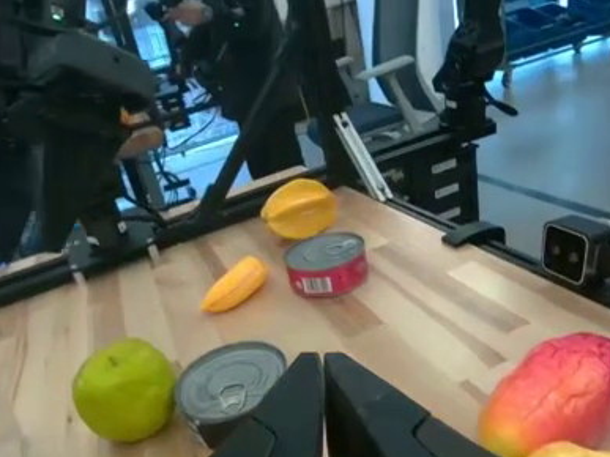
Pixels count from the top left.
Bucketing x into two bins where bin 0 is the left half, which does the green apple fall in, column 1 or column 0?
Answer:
Column 0
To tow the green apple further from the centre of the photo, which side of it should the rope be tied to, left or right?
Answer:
Left
